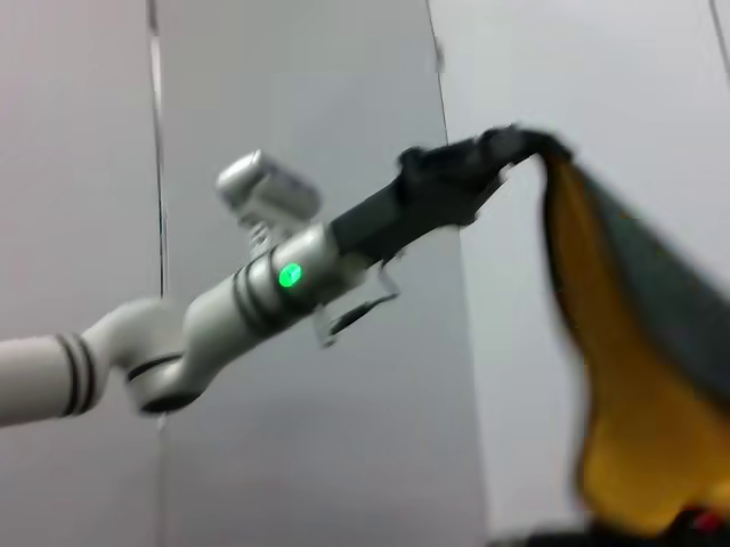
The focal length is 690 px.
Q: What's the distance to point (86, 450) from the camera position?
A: 653 millimeters
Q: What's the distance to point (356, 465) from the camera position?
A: 769 millimeters
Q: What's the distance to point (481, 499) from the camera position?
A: 822 millimeters
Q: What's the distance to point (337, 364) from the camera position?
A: 796 millimeters
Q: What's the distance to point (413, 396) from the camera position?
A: 824 millimeters
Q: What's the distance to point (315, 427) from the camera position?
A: 762 millimeters
